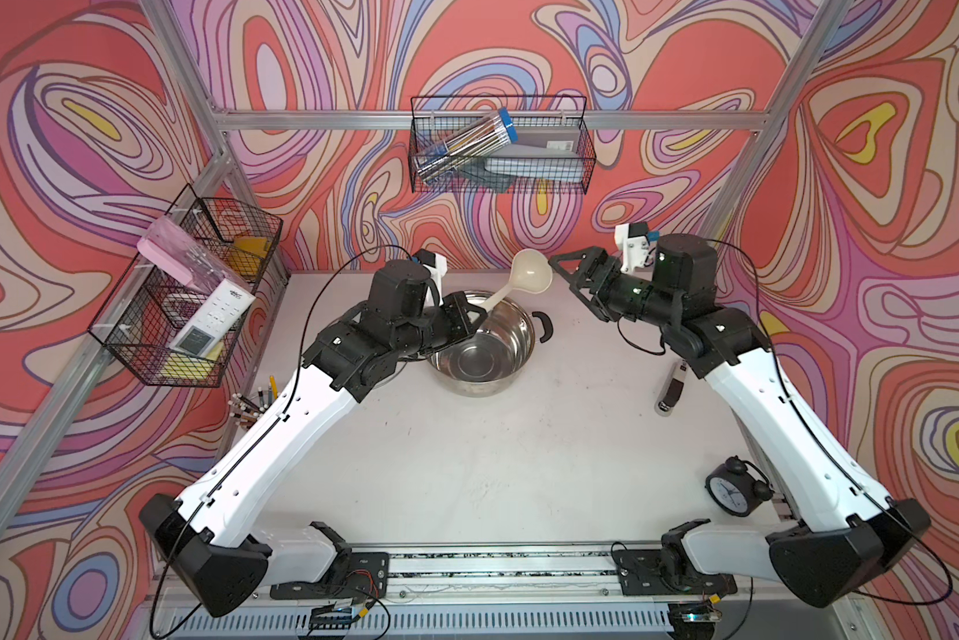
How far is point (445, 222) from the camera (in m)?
1.143
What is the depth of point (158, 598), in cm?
37.1
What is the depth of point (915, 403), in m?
0.632
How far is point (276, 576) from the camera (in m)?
0.525
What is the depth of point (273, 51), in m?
0.825
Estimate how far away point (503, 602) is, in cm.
72.8
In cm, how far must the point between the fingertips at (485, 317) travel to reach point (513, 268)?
18.0
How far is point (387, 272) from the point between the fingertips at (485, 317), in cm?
23.2
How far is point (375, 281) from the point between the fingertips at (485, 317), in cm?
23.9
